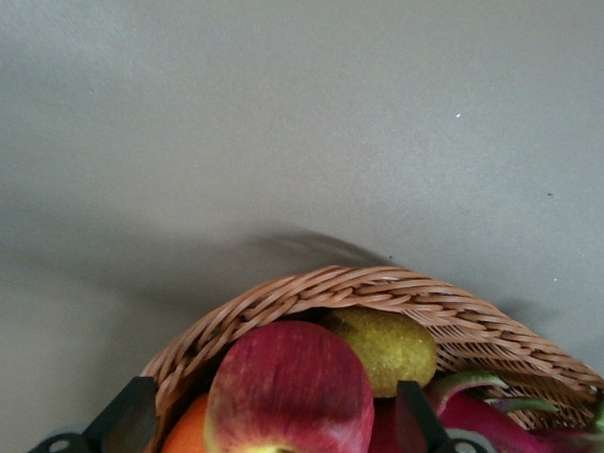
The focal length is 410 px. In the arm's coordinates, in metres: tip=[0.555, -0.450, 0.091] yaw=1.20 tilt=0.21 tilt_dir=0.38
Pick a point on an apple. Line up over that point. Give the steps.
Apple: at (290, 413)
Where the gripper would land: (276, 404)
Error right in the picture ≈ 0.004 m
Error up in the picture ≈ 0.009 m (measured in the arm's xy plane; from this camera angle, the point appears below the landing spot)
Picture right, in the arm's axes = (cos(yaw), sin(yaw)) = (cos(1.20), sin(1.20)) = (0.362, 0.932)
Picture up, in the arm's axes = (-sin(yaw), cos(yaw)) = (-0.932, 0.362)
Move = error right · picture right + error up · picture up = 0.004 · (0.362, 0.932) + 0.009 · (-0.932, 0.362) = (-0.007, 0.007) m
New position = tip + move = (0.555, -0.450) + (-0.007, 0.007) = (0.548, -0.443) m
Distance to move = √((-0.007)² + 0.007²) = 0.010 m
Already lined up (within 0.02 m)? 0.010 < 0.02, so yes
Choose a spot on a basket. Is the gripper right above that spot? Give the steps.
Basket: at (475, 335)
Where the gripper would land: (276, 404)
Error right in the picture ≈ 0.110 m
Error up in the picture ≈ 0.002 m
Picture right, in the arm's axes = (cos(yaw), sin(yaw)) = (cos(1.20), sin(1.20)) = (0.362, 0.932)
Picture up, in the arm's axes = (-sin(yaw), cos(yaw)) = (-0.932, 0.362)
Move = error right · picture right + error up · picture up = 0.110 · (0.362, 0.932) + 0.002 · (-0.932, 0.362) = (0.038, 0.103) m
New position = tip + move = (0.555, -0.450) + (0.038, 0.103) = (0.593, -0.347) m
Distance to move = √(0.038² + 0.103²) = 0.110 m
Lined up (within 0.02 m)? 0.110 ≥ 0.02, so no
